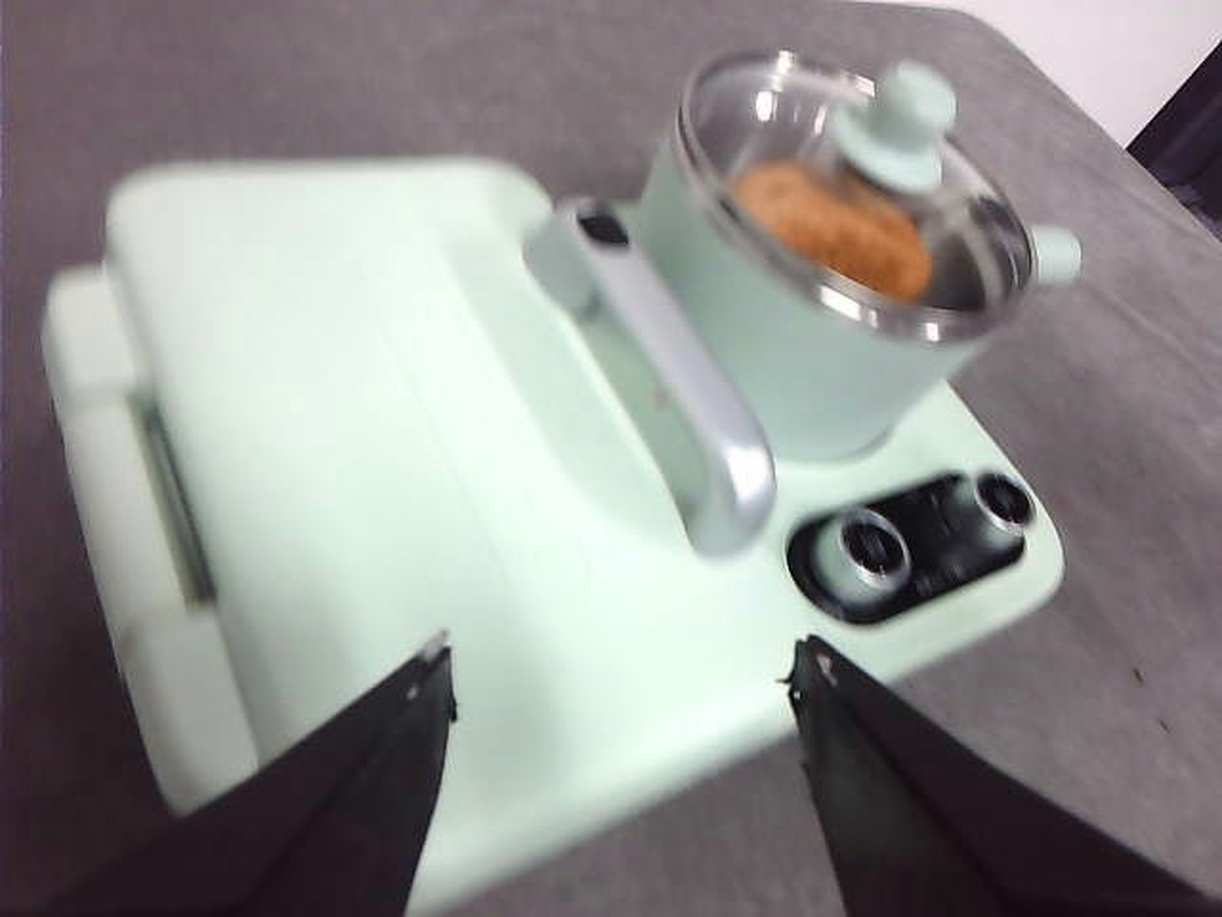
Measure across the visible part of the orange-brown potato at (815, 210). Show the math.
True size ~ 8.8 cm
Opposite edges: (744, 172), (932, 274)
Apparent size = sqrt((932 - 744)**2 + (274 - 172)**2) = 214 px
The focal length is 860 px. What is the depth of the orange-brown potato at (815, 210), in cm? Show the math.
Distance = focal length * true size / apparent size = 860 * 8.8 / 214 = 35.4 cm
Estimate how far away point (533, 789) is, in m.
0.22
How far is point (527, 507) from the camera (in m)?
0.27
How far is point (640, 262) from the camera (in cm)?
30.3
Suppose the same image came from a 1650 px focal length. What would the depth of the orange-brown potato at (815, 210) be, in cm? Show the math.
Distance = focal length * true size / apparent size = 1650 * 8.8 / 214 = 67.9 cm
